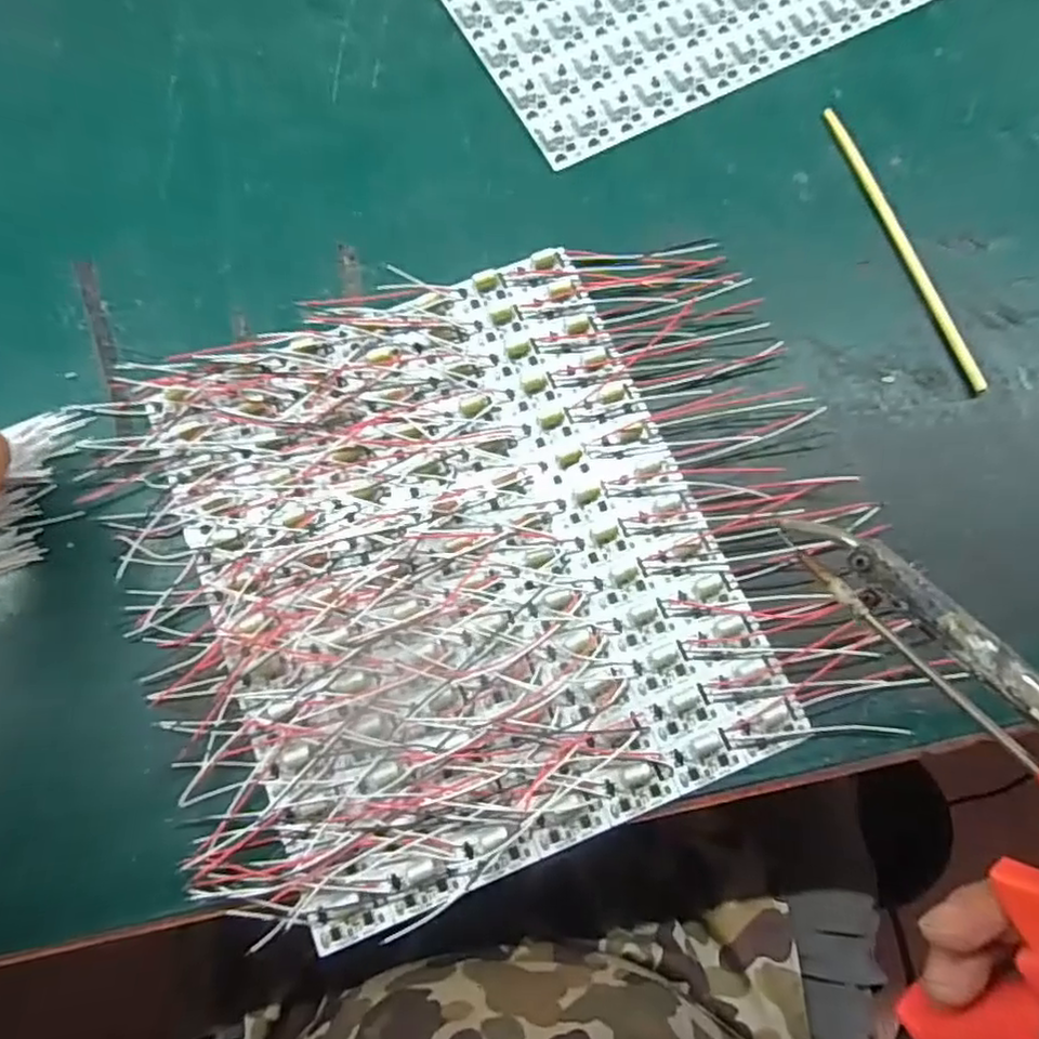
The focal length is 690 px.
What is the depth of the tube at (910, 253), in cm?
38.5
